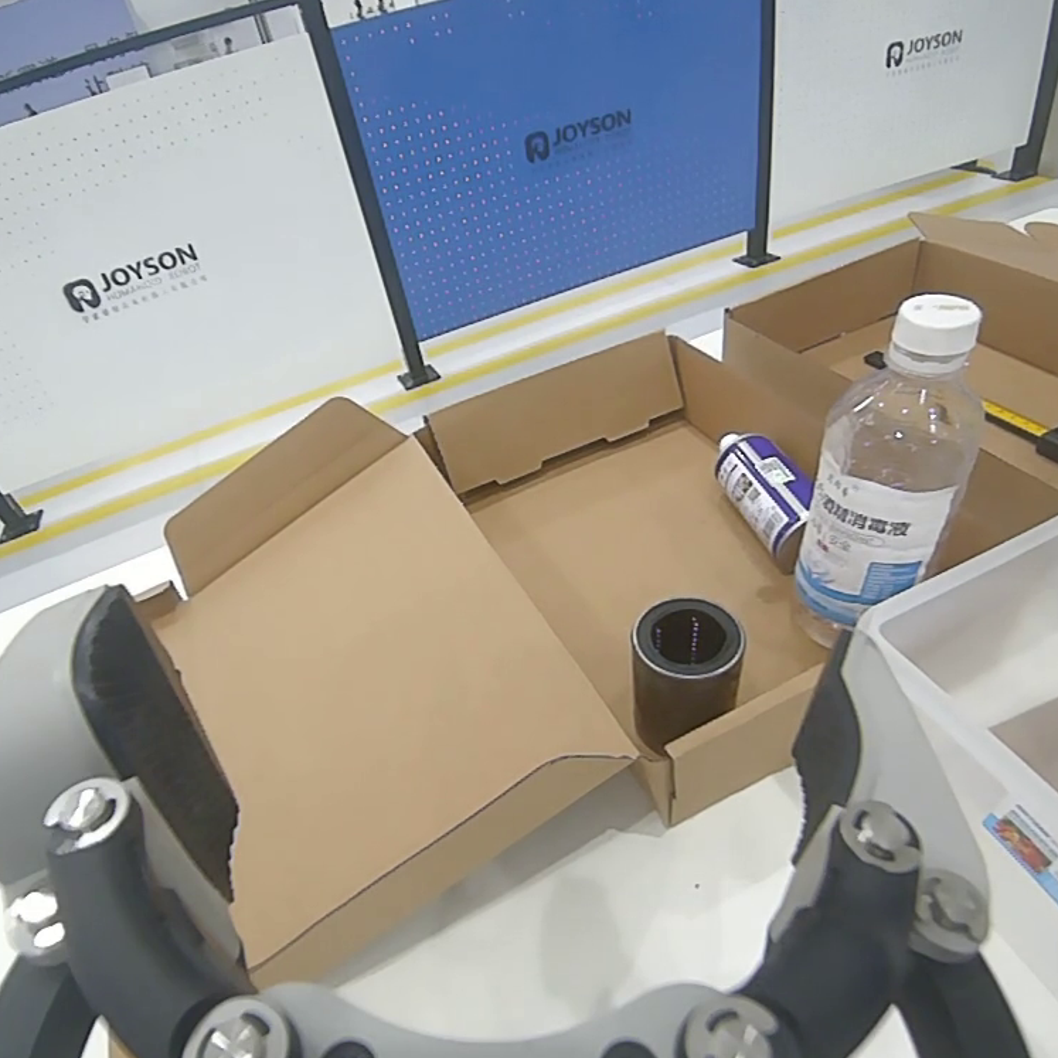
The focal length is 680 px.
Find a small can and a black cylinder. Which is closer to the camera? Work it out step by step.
Small can: pixel (757, 475), depth ~ 42.5 cm
Black cylinder: pixel (687, 642), depth ~ 32.5 cm
Comparison: 32.5 < 42.5
Closer to the camera: black cylinder
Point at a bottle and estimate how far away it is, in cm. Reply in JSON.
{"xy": [901, 444], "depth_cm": 28.1}
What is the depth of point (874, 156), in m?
2.64
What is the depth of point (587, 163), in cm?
228.3
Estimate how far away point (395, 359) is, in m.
2.49
